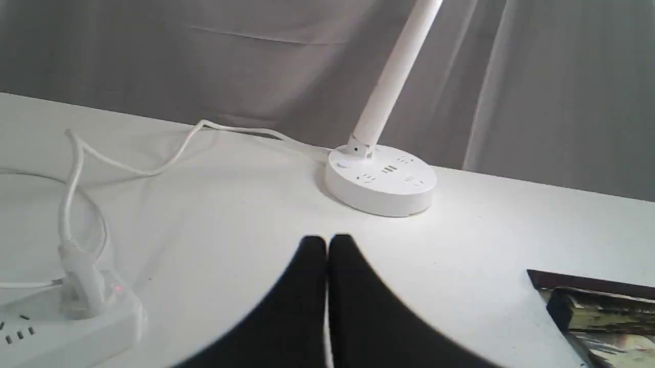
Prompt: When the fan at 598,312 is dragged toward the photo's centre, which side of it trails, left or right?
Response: right

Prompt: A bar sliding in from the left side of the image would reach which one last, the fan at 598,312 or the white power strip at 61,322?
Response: the fan

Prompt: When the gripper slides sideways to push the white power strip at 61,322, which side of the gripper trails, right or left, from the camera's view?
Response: right

